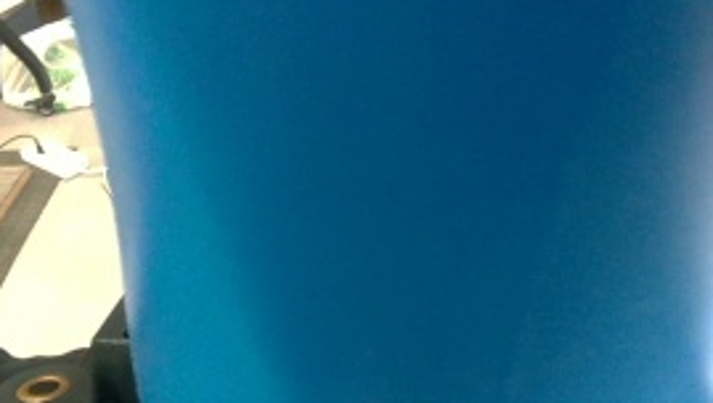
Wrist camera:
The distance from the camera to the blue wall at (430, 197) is 0.04 meters.
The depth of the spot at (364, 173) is 0.04 meters.
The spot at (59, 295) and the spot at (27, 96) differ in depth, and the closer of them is the spot at (59, 295).
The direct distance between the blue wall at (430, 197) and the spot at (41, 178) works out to 1.93 meters.
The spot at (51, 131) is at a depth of 1.97 meters.
